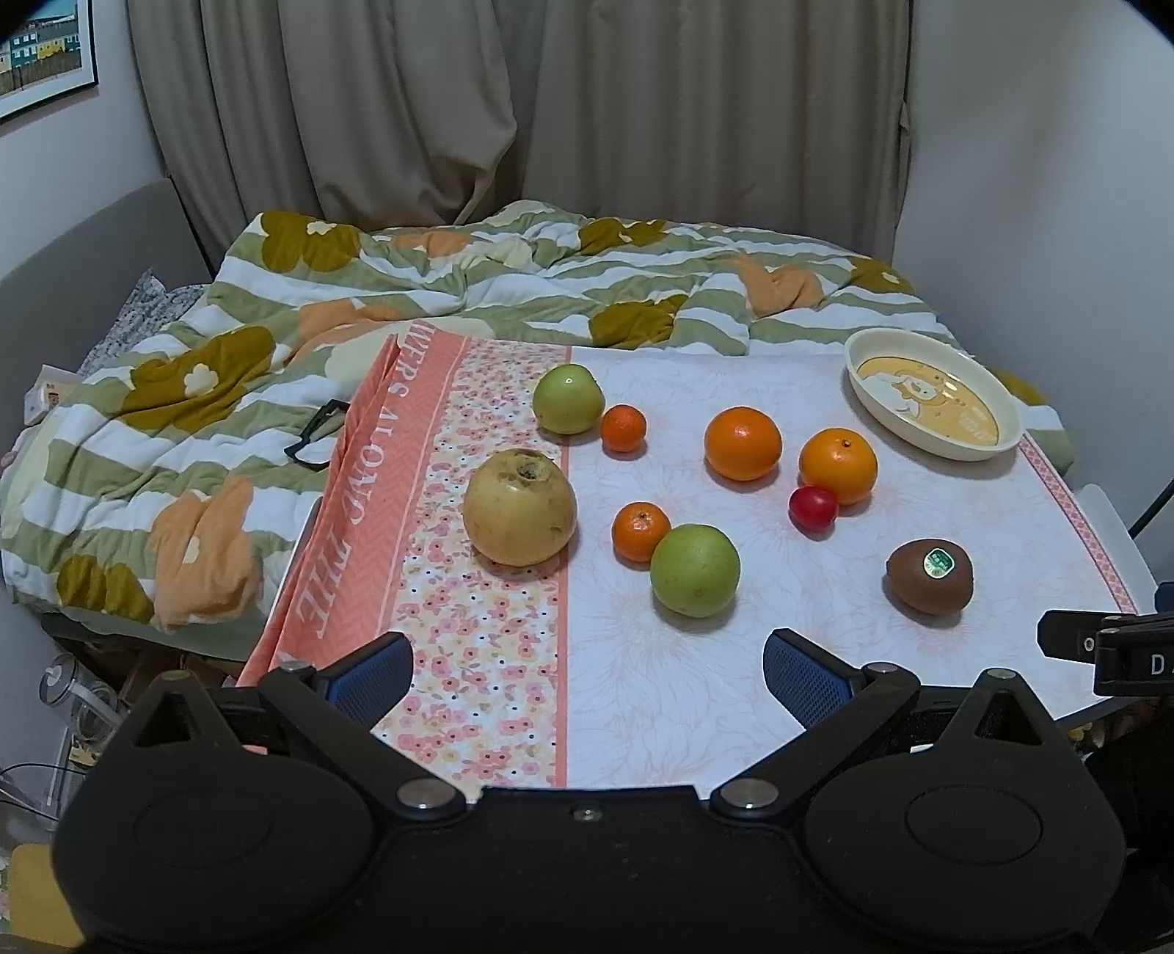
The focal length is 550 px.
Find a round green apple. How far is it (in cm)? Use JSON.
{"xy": [569, 398], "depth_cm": 40.5}
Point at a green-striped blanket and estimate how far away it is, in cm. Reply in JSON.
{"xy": [156, 501], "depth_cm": 65.2}
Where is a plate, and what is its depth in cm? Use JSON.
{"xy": [919, 385], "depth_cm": 48.0}
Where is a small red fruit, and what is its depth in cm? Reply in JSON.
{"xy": [813, 508], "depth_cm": 34.8}
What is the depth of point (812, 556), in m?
0.346
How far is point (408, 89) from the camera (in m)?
1.010
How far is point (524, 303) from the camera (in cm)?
95.8
